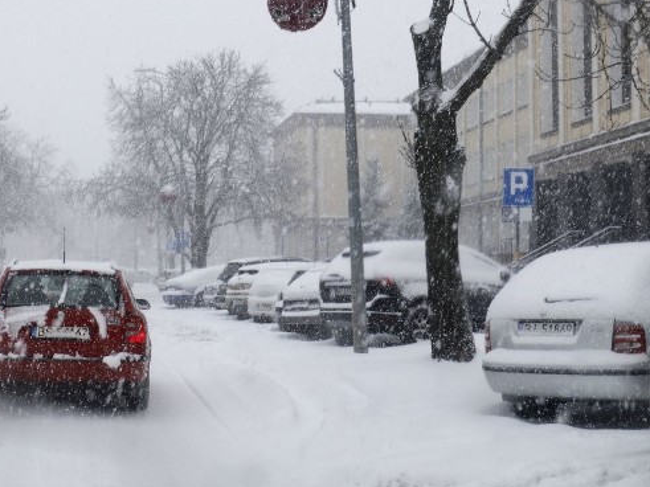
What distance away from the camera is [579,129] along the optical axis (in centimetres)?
3356

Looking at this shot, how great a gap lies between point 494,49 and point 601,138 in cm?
1914

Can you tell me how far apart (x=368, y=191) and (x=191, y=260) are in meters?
23.4

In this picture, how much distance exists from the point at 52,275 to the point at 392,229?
53777mm

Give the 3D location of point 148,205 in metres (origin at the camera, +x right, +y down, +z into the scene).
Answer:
(-7.51, -1.61, 47.11)

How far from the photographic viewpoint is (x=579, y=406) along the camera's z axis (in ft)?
29.2

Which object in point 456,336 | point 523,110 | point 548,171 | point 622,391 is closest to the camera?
point 622,391

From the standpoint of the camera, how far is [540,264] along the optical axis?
9749 millimetres

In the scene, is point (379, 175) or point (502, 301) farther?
point (379, 175)

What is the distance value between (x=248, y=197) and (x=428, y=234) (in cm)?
3373

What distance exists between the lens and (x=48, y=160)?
7555 cm

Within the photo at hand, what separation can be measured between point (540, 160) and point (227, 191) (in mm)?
15555

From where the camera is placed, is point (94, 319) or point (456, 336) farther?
point (456, 336)

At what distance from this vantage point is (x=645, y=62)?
27688 mm

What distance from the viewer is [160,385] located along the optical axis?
12.7 m

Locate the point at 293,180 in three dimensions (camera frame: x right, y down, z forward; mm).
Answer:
(-1379, -2724, 48054)

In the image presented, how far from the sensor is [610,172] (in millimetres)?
31065

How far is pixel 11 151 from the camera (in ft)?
203

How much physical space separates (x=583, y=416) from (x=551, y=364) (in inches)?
51.3

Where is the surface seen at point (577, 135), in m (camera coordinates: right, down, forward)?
(7.57, -3.24, 33.63)

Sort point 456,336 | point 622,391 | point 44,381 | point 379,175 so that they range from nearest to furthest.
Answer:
point 622,391 → point 44,381 → point 456,336 → point 379,175

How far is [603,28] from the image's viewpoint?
13.8m

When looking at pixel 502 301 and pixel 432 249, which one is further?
pixel 432 249
